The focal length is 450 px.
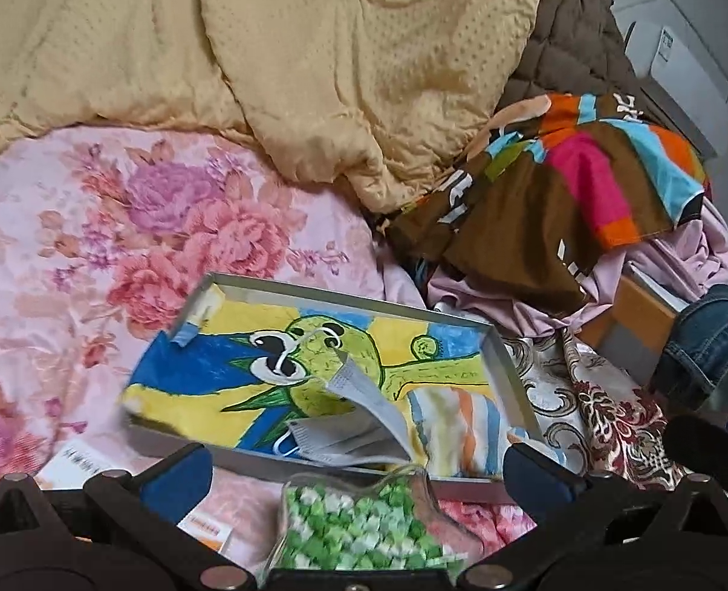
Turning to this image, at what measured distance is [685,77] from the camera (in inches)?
47.44

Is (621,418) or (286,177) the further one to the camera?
(286,177)

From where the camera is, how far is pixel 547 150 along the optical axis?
0.57 metres

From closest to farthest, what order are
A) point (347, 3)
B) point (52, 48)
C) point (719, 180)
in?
point (52, 48), point (347, 3), point (719, 180)

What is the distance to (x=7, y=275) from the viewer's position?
0.38m

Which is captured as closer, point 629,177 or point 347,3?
point 629,177

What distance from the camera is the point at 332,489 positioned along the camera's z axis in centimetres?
27.9

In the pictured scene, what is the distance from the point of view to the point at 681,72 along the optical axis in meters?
1.19

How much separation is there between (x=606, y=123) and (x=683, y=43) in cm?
151.5

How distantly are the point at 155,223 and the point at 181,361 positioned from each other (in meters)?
0.22

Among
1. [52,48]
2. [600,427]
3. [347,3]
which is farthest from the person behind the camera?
[347,3]

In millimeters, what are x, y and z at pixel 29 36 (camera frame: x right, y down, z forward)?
(-555, -459, 512)

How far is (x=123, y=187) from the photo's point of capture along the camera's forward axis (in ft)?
1.69

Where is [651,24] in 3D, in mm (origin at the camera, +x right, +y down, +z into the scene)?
(1012, -996, 1149)

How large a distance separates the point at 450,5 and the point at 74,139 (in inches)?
25.99

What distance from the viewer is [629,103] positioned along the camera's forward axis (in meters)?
0.67

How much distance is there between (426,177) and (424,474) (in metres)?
0.50

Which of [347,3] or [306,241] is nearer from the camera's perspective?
[306,241]

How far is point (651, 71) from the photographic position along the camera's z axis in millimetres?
1165

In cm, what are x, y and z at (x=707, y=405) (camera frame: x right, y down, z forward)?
(36.2, 10.5, 36.4)

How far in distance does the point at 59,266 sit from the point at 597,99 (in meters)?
0.83

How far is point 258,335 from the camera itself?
47.3cm

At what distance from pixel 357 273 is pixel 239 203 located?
18.8 centimetres
